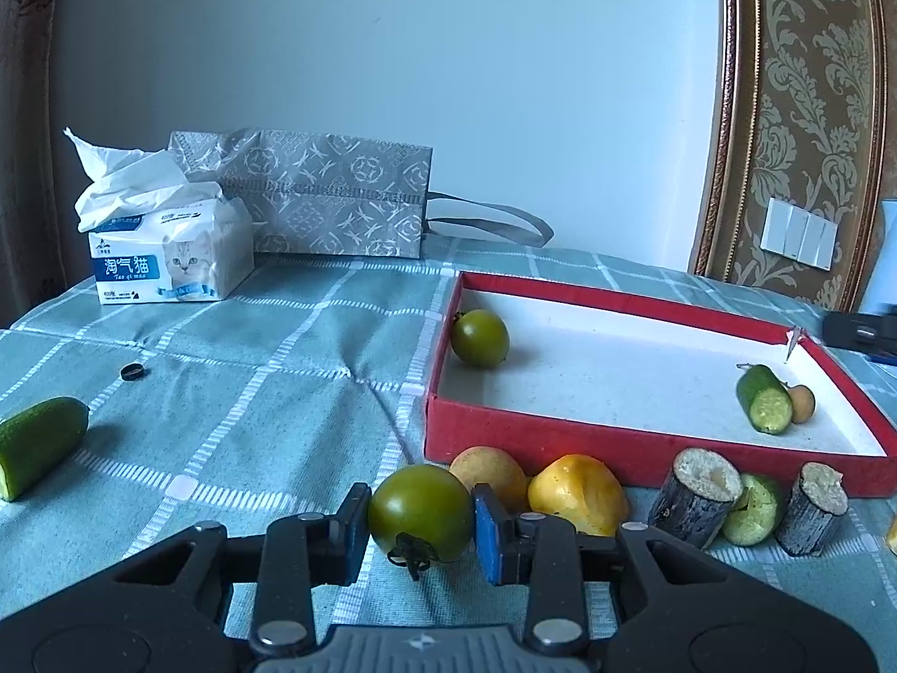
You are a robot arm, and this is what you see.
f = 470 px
Would a hand coming straight in from the left edge of the frame pass the tissue pack's horizontal position before reaching the small brown fruit at (803, 404)'s?
Yes
Which way, left or right in the camera's view, would the tissue pack move if kicked on the side turned away from the small brown fruit at (803, 404)?
Right
Splitting the photo down the middle, which half would be wrong to throw away if the part of the red box at (615, 451) is needed, left or right?
Right
